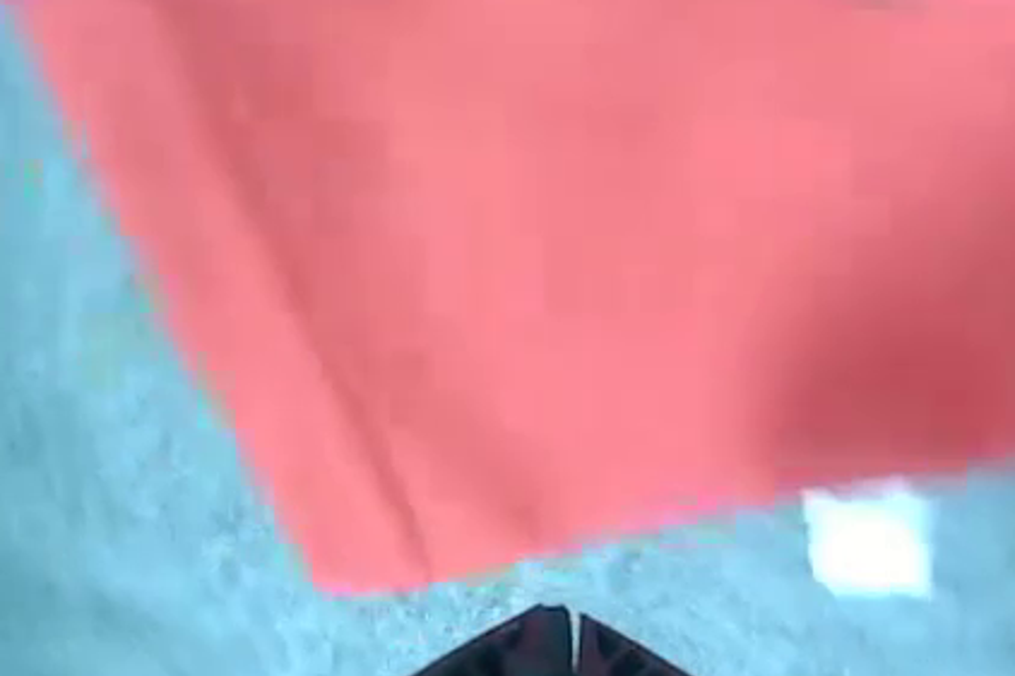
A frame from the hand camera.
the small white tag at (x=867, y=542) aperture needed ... 2.2 cm
